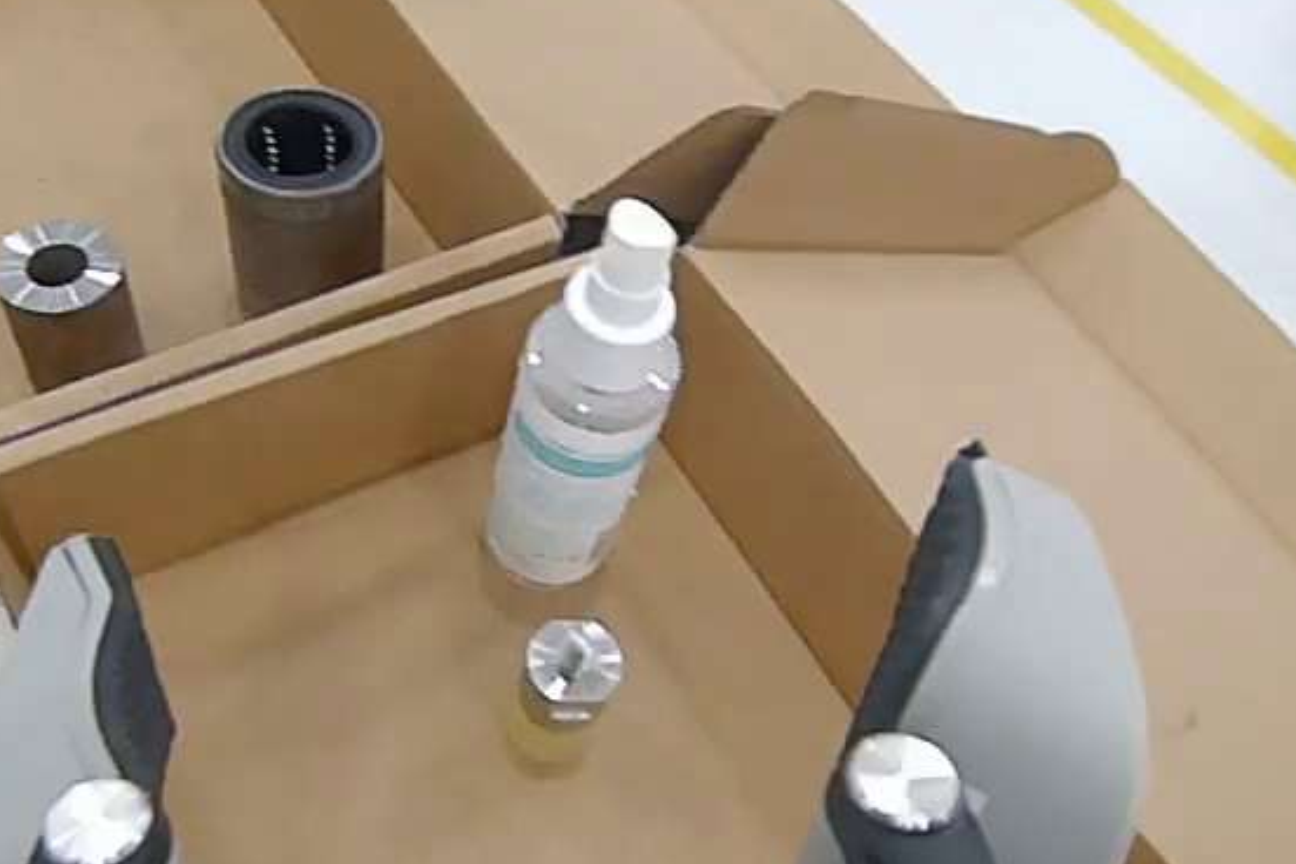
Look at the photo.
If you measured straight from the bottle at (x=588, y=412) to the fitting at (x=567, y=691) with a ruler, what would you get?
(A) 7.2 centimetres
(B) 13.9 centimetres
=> A
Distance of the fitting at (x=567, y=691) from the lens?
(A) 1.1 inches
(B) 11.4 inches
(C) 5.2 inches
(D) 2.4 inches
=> B
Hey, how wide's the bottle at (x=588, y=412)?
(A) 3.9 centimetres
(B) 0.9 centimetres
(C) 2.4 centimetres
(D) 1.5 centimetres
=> A
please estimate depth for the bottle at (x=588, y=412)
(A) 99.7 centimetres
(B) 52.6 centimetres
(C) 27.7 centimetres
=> C
